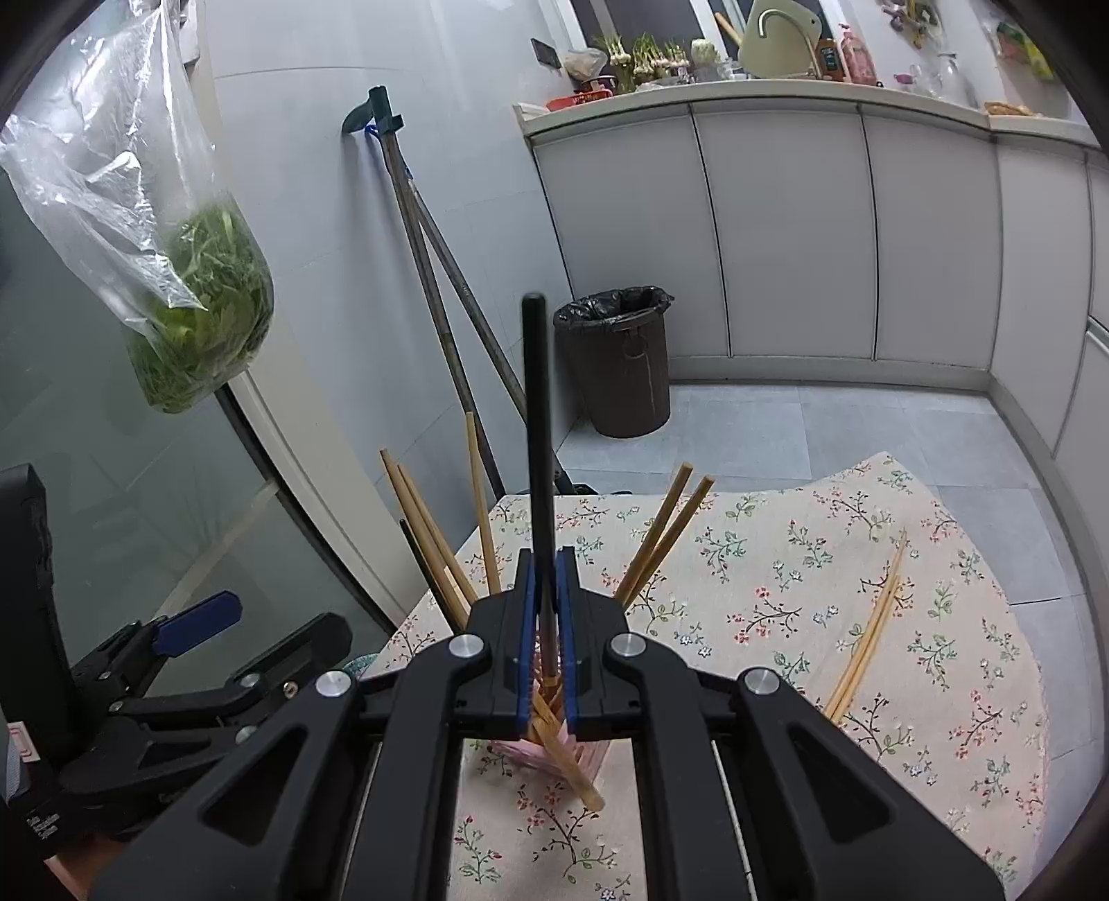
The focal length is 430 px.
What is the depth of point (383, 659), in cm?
34.3
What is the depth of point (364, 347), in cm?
51.2
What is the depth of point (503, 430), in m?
0.821
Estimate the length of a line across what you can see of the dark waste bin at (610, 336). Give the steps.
Physical size ≈ 22.3 cm
Edges: (568, 362), (667, 362)
Size in the image = 667 - 568 = 99 px
